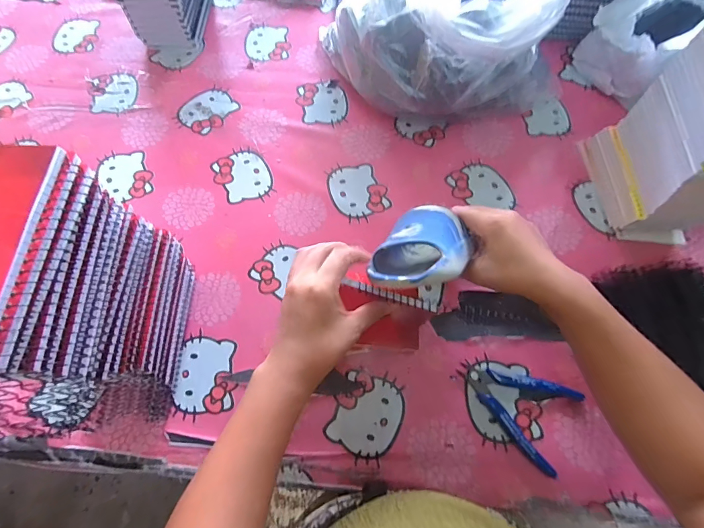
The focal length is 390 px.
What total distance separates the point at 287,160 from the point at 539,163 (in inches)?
13.47

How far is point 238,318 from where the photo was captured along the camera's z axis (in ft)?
1.48

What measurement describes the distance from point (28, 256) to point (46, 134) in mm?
457

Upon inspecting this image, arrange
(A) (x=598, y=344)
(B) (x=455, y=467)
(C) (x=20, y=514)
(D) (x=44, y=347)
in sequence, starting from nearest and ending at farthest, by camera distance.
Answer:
(D) (x=44, y=347) < (A) (x=598, y=344) < (B) (x=455, y=467) < (C) (x=20, y=514)

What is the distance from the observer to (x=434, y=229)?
0.36 m

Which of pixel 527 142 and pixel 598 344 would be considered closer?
pixel 598 344

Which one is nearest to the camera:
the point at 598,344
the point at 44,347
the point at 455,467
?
the point at 44,347

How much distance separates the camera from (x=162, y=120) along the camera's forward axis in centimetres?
54.0

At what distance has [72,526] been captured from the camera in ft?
3.57

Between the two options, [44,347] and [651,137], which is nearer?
[44,347]

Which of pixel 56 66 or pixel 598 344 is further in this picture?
pixel 56 66

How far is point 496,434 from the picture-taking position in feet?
1.39

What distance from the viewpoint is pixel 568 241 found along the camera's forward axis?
1.663ft

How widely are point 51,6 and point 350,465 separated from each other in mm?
859

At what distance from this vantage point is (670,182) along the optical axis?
1.416ft

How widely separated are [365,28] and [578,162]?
1.100 feet

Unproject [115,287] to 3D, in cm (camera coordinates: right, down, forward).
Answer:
(-18.3, 1.8, 28.7)

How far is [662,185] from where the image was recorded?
0.44 meters

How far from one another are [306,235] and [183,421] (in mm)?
249

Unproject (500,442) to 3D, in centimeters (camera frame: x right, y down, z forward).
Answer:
(14.6, 17.7, 42.2)

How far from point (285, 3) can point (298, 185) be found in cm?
36.6

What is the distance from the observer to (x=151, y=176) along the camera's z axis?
1.670 feet

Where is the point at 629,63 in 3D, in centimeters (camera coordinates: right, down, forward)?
(36.4, -26.8, 54.1)
